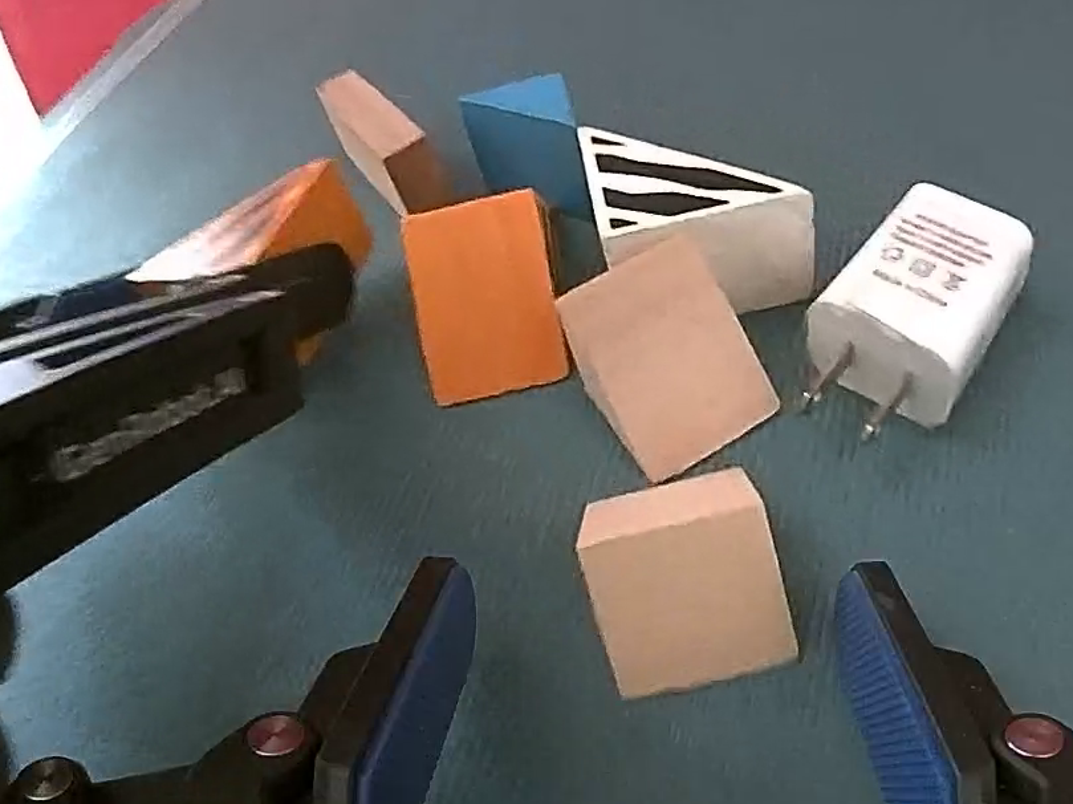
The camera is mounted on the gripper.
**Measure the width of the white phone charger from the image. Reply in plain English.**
The white phone charger is roughly 1.2 inches across.

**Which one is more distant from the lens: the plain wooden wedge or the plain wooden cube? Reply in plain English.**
Given the plain wooden wedge and the plain wooden cube, the farther one from the lens is the plain wooden wedge.

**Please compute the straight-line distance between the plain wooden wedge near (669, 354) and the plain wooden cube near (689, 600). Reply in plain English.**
Measured point to point, the plain wooden wedge and the plain wooden cube are 2.0 inches apart.

